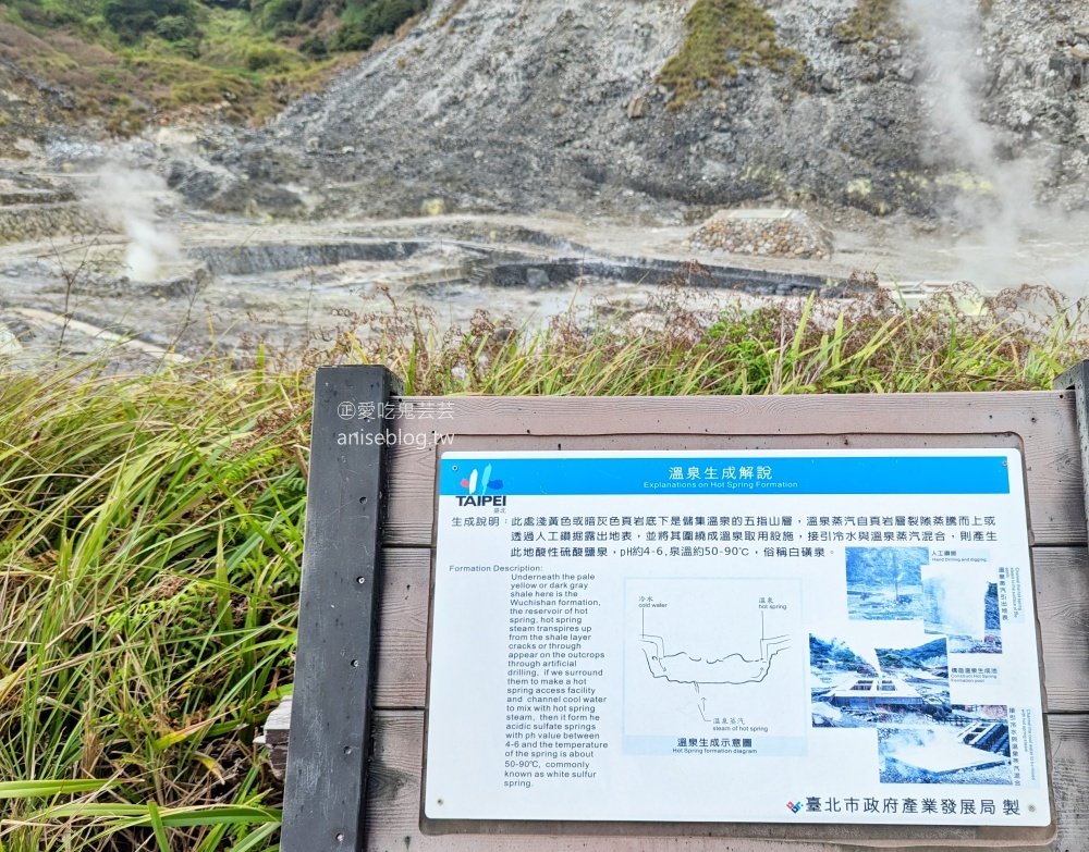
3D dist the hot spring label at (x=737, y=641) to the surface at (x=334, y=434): 45.4 centimetres.
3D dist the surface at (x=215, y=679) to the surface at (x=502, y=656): 53.3 centimetres.
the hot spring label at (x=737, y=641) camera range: 85.2 centimetres.
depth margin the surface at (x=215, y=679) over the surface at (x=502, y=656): 32.9 centimetres.
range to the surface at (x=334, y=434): 91.5 centimetres.
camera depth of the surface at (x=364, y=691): 85.0 centimetres.
